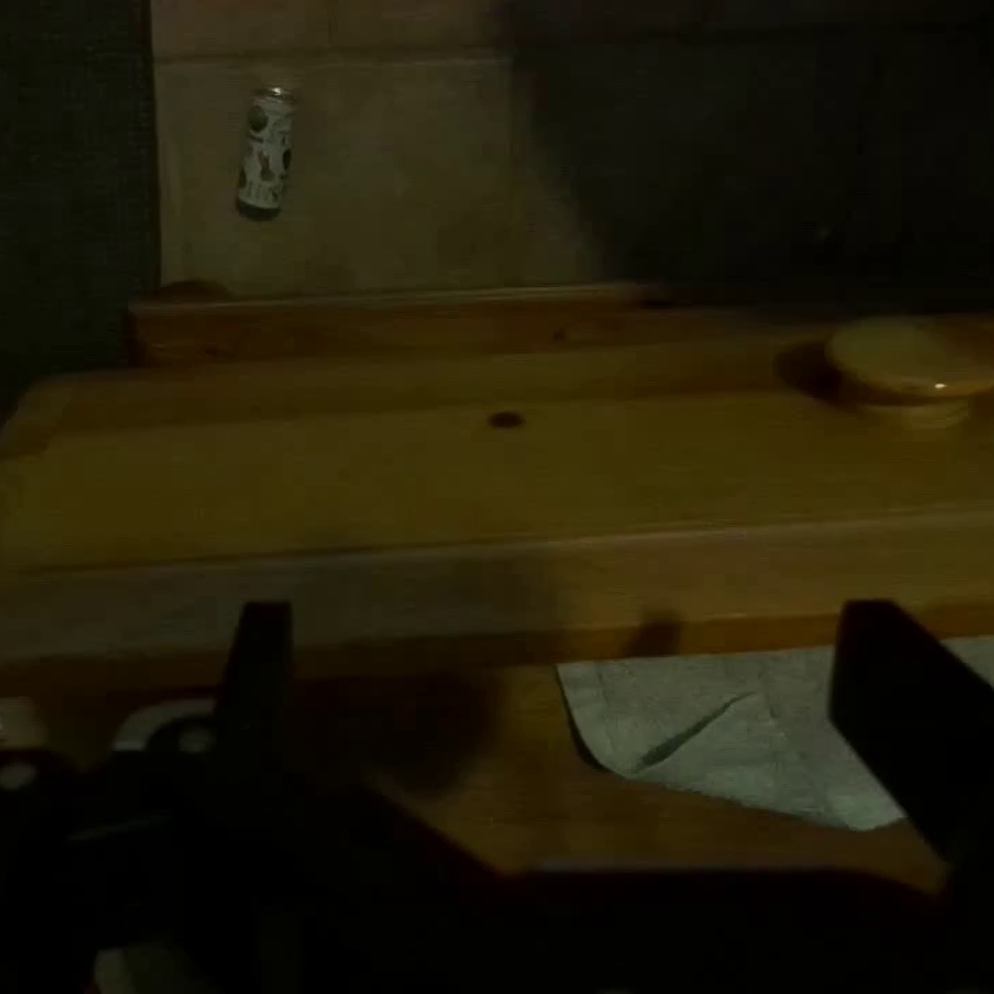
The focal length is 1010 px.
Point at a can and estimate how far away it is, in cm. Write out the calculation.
Pixel: (268, 152)
Edge pixels: (258, 220), (275, 86)
Size in pixels = √((275 − 258)² + (220 − 86)²) = 135 px
True size ≈ 11.4 cm
Depth = focal length × true size / size in pixels = 1010 × 11.4 / 135 = 85.3 cm
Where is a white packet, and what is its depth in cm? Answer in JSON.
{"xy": [731, 739], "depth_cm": 42.4}
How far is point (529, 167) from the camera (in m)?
0.893
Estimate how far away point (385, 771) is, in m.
0.433
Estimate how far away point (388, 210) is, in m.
0.915
